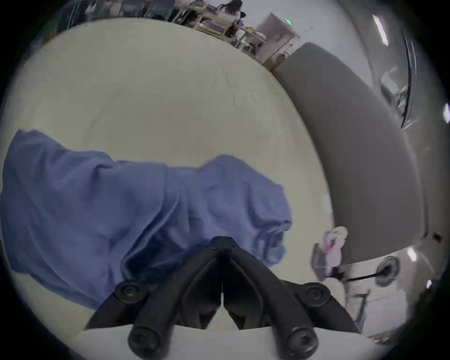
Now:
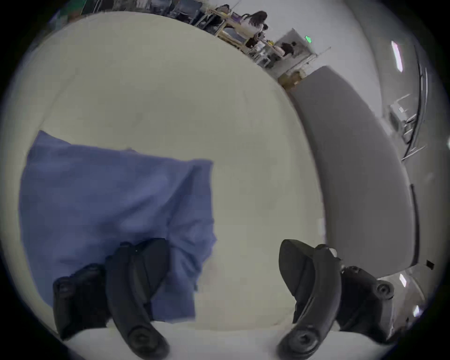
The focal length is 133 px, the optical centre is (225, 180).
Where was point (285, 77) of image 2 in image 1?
[271, 62]
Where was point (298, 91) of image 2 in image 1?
[283, 71]
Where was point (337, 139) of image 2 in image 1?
[331, 112]
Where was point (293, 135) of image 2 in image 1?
[285, 112]
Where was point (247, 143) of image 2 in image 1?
[231, 118]
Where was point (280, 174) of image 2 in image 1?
[275, 149]
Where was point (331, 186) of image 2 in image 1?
[332, 161]
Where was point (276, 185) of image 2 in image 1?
[271, 161]
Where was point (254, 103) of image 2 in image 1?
[237, 81]
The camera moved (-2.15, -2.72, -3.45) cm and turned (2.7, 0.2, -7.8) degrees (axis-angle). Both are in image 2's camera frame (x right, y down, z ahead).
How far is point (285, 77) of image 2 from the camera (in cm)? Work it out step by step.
Match in image 1: (271, 62)
Lens distortion: too large to triangulate
Depth ~ 390.2 cm
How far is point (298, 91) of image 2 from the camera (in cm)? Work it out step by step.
Match in image 1: (283, 71)
Lens distortion: too large to triangulate
Depth ~ 83.8 cm
